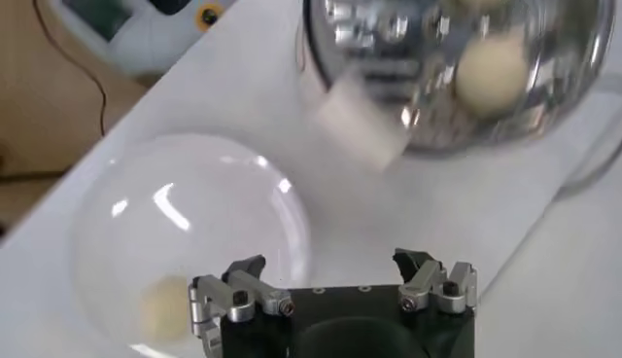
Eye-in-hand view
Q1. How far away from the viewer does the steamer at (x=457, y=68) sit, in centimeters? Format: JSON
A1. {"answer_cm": 35}

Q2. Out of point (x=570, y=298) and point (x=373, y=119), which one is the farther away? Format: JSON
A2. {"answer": "point (x=570, y=298)"}

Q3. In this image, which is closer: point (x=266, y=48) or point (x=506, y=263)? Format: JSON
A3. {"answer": "point (x=266, y=48)"}

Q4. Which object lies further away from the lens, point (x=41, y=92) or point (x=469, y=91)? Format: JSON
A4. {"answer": "point (x=41, y=92)"}

